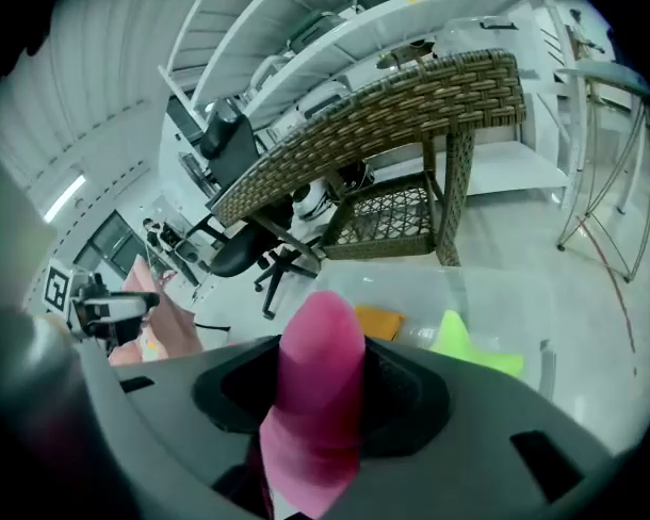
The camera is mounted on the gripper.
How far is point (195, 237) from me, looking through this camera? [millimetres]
approx. 2908 mm
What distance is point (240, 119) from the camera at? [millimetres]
approx. 647 mm
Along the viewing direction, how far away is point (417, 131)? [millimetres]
approx. 114 mm
